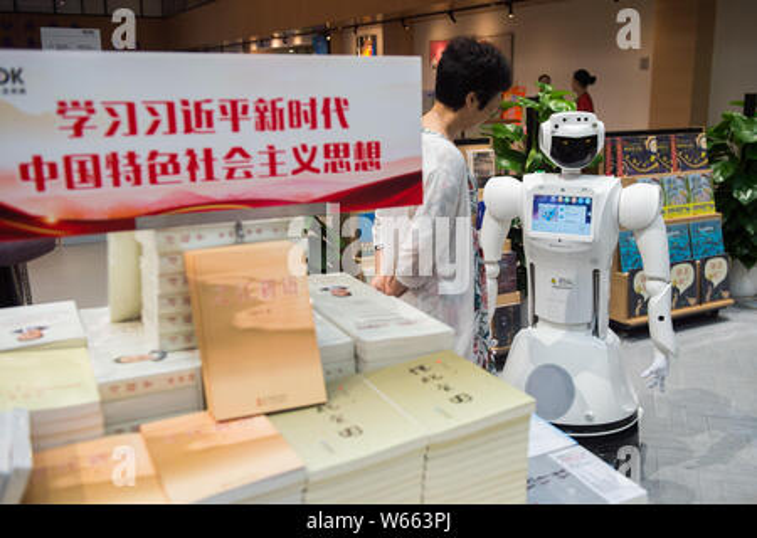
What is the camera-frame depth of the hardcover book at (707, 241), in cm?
502.7
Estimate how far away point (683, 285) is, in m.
4.926
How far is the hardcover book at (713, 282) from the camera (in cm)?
507.8
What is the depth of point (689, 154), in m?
4.996
